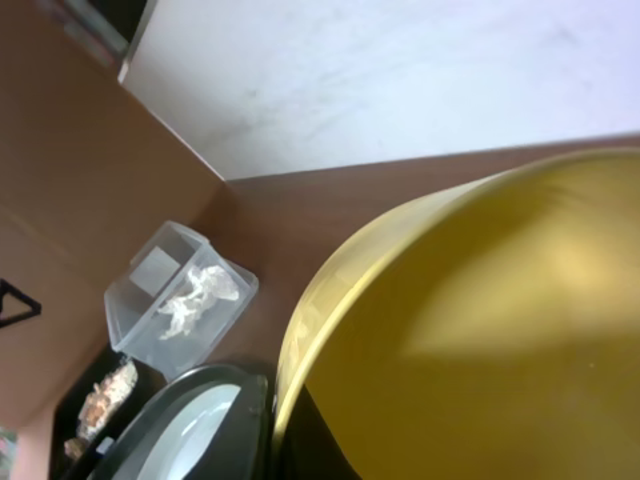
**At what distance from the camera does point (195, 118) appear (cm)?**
Roughly 92.3 centimeters from the viewpoint.

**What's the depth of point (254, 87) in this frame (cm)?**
66.0 centimeters from the camera.

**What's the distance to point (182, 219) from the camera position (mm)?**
Point (182, 219) sits about 1147 millimeters away.

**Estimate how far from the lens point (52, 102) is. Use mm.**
Maybe 961 millimeters.

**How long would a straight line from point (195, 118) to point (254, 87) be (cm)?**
Roughly 31.5 centimeters in a straight line.

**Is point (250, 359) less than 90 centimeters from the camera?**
yes

